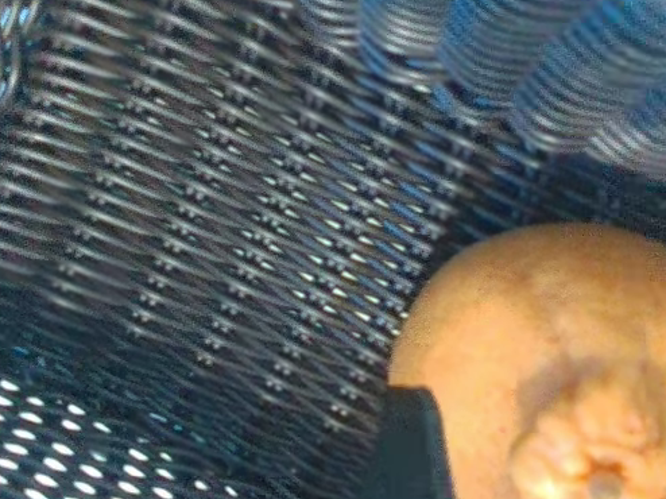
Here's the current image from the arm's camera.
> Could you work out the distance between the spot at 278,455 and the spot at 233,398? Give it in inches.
1
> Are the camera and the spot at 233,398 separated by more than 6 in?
yes
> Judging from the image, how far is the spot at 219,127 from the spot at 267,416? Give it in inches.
4
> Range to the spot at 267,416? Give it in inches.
10
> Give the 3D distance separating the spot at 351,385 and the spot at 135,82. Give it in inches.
5
